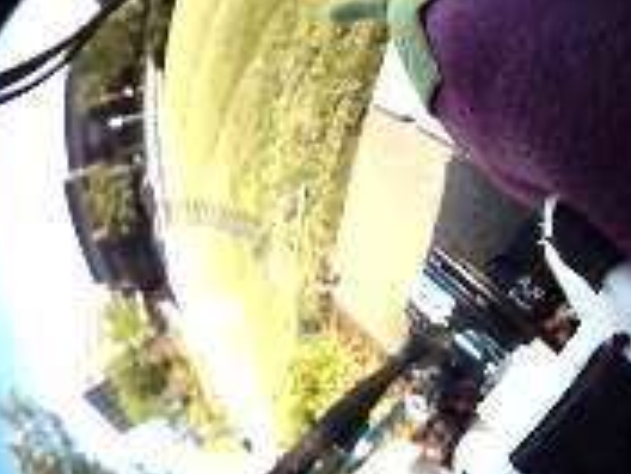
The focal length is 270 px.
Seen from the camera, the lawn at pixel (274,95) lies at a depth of two hundred thirty-eight centimetres.
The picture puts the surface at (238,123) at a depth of three hundred twenty-three centimetres.
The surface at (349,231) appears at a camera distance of one hundred eighty-eight centimetres.
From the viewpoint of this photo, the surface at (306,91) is one hundred ninety-five centimetres away.
